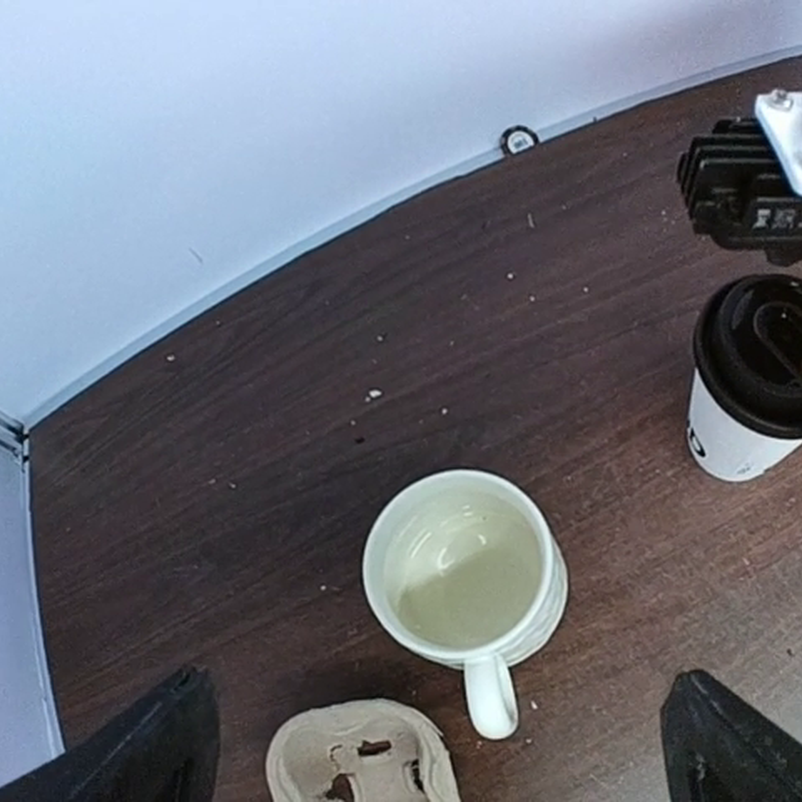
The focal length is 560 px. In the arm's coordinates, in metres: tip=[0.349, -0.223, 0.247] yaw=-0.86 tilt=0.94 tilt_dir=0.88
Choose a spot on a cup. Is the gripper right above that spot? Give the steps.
Cup: at (776, 346)
Going straight down, the gripper lands at: (534, 699)
Offset right in the image ≈ 0.132 m
Offset up in the image ≈ 0.137 m
Image right, in the arm's axes = (cos(yaw), sin(yaw)) = (cos(-0.86), sin(-0.86)) = (0.652, -0.758)
Image up, in the arm's axes = (-sin(yaw), cos(yaw)) = (0.758, 0.652)
Move = offset right · image right + offset up · image up = 0.132 · (0.652, -0.758) + 0.137 · (0.758, 0.652) = (0.190, -0.011) m
Target = tip + move = (0.349, -0.223) + (0.190, -0.011) = (0.539, -0.234) m
Distance to move = √(0.190² + (-0.011)²) = 0.190 m
Lined up (within 0.02 m)? 0.190 ≥ 0.02, so no
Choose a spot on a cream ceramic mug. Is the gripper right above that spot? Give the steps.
Cream ceramic mug: at (463, 568)
Going straight down, the gripper lands at: (534, 699)
Offset right in the image ≈ -0.039 m
Offset up in the image ≈ 0.079 m
Image right, in the arm's axes = (cos(yaw), sin(yaw)) = (cos(-0.86), sin(-0.86)) = (0.652, -0.758)
Image up, in the arm's axes = (-sin(yaw), cos(yaw)) = (0.758, 0.652)
Move = offset right · image right + offset up · image up = -0.039 · (0.652, -0.758) + 0.079 · (0.758, 0.652) = (0.034, 0.081) m
Target = tip + move = (0.349, -0.223) + (0.034, 0.081) = (0.383, -0.142) m
Distance to move = √(0.034² + 0.081²) = 0.088 m
Lined up (within 0.02 m)? 0.088 ≥ 0.02, so no
